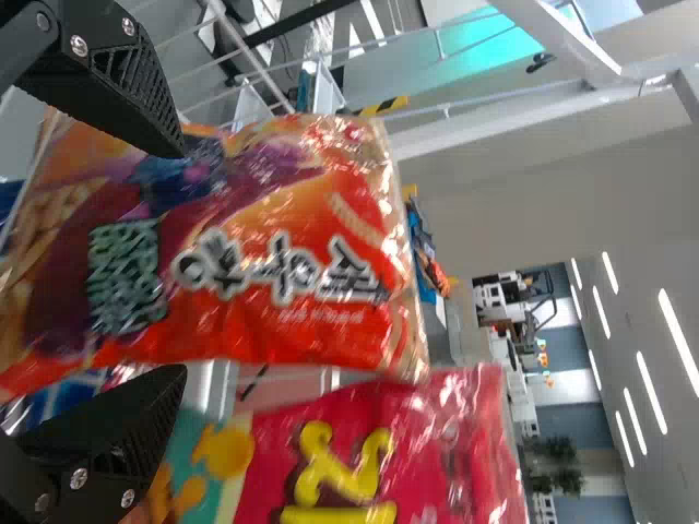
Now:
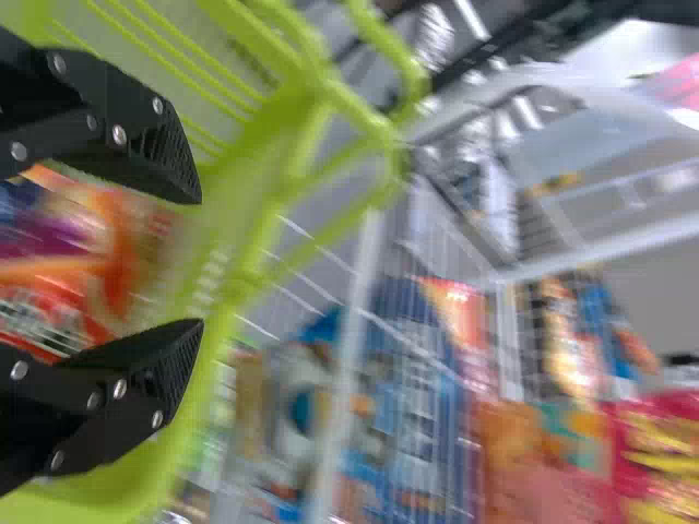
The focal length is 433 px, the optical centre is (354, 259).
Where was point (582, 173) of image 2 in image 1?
[414, 98]
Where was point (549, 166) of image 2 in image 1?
[385, 87]
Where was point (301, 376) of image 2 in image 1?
out of view
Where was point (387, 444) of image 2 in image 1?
out of view
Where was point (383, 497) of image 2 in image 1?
out of view
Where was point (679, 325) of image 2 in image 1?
[479, 254]
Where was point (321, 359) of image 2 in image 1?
out of view
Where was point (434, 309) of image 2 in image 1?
hidden
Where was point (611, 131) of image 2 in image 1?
[444, 58]
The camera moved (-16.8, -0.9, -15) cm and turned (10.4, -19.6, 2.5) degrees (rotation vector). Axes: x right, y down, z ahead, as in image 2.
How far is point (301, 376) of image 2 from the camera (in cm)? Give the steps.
In image 1: out of view, so can't triangulate
Depth by eye ≈ 47.4 cm
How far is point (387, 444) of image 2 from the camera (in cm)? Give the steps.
In image 1: out of view, so can't triangulate
Depth by eye ≈ 39.8 cm
